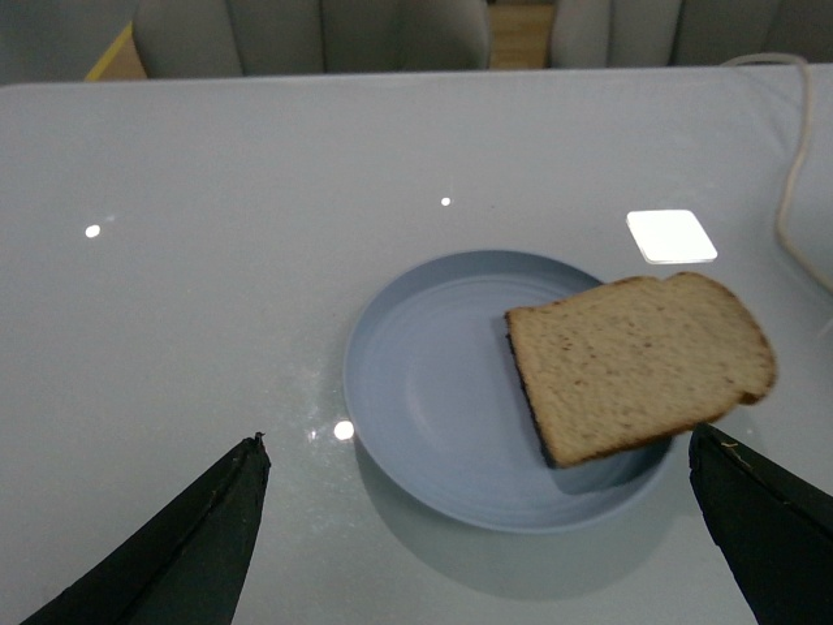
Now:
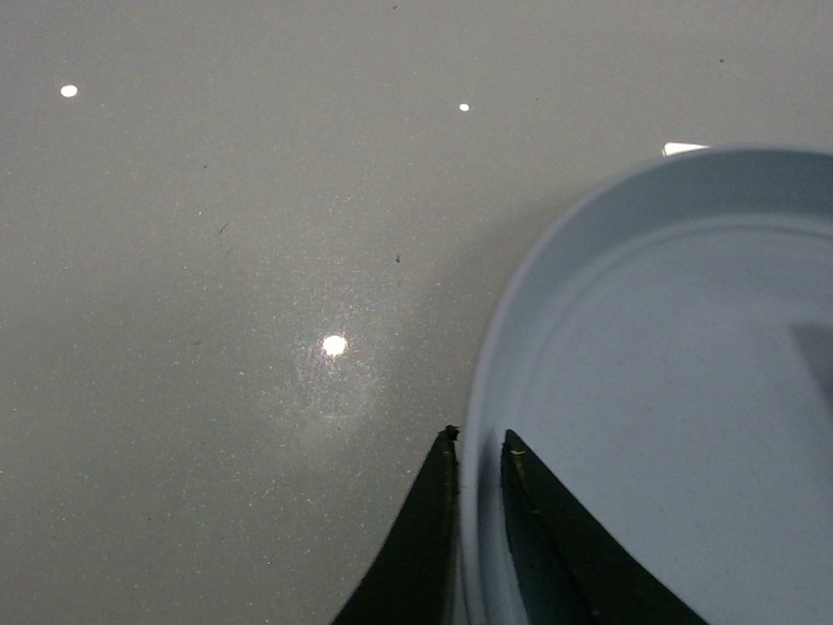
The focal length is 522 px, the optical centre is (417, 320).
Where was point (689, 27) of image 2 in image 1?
[480, 200]
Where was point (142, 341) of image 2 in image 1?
[243, 361]
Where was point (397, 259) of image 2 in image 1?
[339, 322]
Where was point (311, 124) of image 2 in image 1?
[301, 270]
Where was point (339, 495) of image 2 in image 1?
[319, 403]
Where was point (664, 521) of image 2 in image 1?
[431, 397]
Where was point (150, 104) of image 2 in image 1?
[231, 269]
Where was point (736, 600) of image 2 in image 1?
[452, 417]
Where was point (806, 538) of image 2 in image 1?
[480, 398]
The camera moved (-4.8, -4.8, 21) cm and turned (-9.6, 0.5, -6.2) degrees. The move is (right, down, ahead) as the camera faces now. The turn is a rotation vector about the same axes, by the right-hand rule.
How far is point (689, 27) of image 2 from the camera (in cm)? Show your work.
Same point in image 1: (480, 200)
Lens distortion: small
With the camera's turn undone = (480, 200) rotated by (9.6, -0.5, 6.2) degrees = (497, 112)
Parallax in x = 497 - 689 = -192 px
Pixels from centre = 497 - 417 = 80 px
Depth = (focal length * move right - pixels from centre * move ahead) / parallax = (522 * (-4.8) - 80 * 21) / (-192) = (-2505.6 - 1680) / (-192) = -4185.6 / (-192) = 21.8 cm
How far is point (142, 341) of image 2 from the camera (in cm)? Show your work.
Same point in image 1: (243, 361)
Lens distortion: small
With the camera's turn undone = (243, 361) rotated by (9.6, -0.5, 6.2) degrees = (239, 254)
Parallax in x = 239 - 142 = 97 px
Pixels from centre = 239 - 417 = -178 px
Depth = (focal length * move right - pixels from centre * move ahead) / parallax = (522 * (-4.8) - (-178) * 21) / 97 = (-2505.6 - (-3738)) / 97 = 1232.4 / 97 = 12.7 cm
